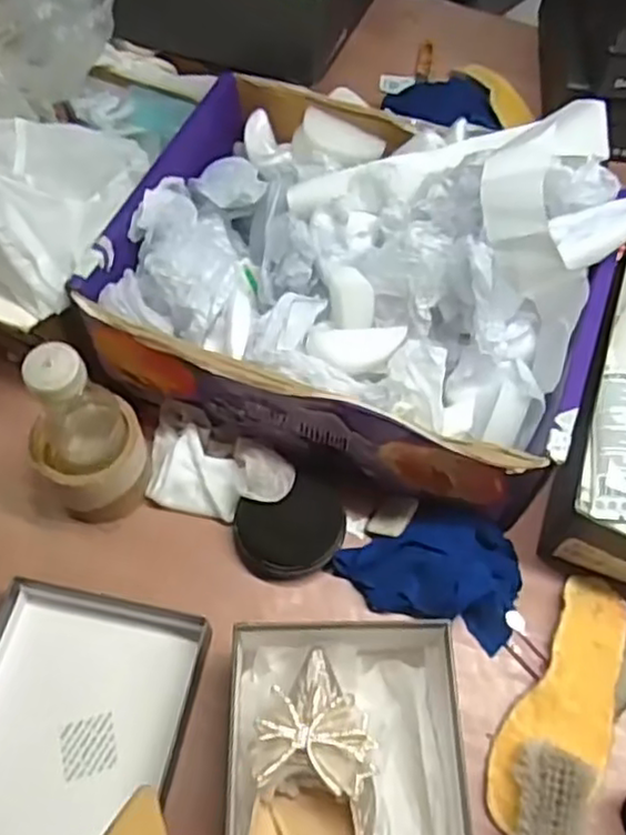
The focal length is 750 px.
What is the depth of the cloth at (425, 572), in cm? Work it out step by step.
Edge pixels: (330, 561), (512, 631)
True size ≈ 16.1 cm
Apparent size = √((512 − 330)² + (631 − 561)²) = 195 px
Depth = focal length × true size / apparent size = 750 × 16.1 / 195 = 61.9 cm
